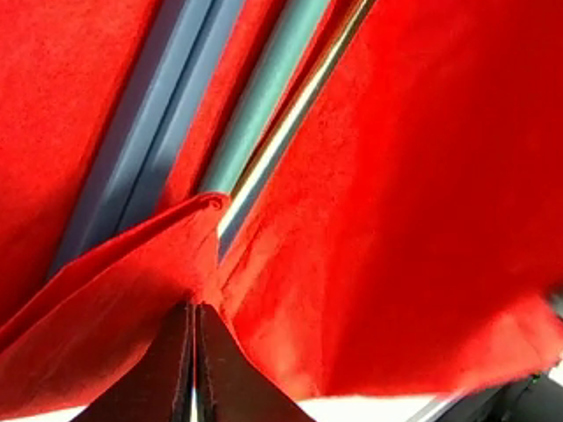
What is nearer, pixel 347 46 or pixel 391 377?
pixel 347 46

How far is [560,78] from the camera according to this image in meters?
0.149

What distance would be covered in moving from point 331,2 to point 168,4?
4.3 centimetres

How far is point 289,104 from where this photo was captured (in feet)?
0.465

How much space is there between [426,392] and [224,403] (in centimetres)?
8.7

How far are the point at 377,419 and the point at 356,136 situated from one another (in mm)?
185

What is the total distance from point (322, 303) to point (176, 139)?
0.070 meters

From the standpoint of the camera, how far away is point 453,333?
0.160 m

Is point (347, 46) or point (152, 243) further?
point (347, 46)

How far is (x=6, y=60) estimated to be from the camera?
0.092 metres

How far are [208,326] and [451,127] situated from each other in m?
0.072

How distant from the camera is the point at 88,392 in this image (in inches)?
5.03

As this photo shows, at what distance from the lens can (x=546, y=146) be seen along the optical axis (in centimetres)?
15.1

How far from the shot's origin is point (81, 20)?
99 millimetres

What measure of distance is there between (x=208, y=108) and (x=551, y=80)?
0.073m

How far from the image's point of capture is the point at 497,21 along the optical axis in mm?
154

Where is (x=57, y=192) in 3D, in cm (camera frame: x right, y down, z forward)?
(-3.6, -0.3, 10.9)

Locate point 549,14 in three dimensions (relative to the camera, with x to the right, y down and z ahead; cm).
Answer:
(5.4, -4.0, 14.9)

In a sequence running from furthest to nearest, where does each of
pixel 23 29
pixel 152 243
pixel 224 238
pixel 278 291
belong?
pixel 278 291 > pixel 224 238 > pixel 152 243 > pixel 23 29

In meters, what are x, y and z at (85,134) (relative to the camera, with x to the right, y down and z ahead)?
(-0.031, -0.012, 0.108)

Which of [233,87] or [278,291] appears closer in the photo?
[233,87]

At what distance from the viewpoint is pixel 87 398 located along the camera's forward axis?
0.420 ft

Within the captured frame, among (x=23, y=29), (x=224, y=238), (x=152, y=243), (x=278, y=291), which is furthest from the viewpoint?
(x=278, y=291)
